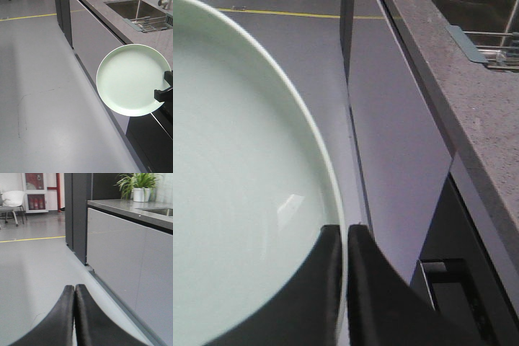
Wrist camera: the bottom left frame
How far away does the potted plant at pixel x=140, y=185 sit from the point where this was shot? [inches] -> 68.9
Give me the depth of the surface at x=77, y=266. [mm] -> 2287
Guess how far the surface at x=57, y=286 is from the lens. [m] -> 1.844
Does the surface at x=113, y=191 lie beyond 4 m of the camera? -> nope
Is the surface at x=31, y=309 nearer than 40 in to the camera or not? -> nope
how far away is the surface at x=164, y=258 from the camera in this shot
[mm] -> 1047
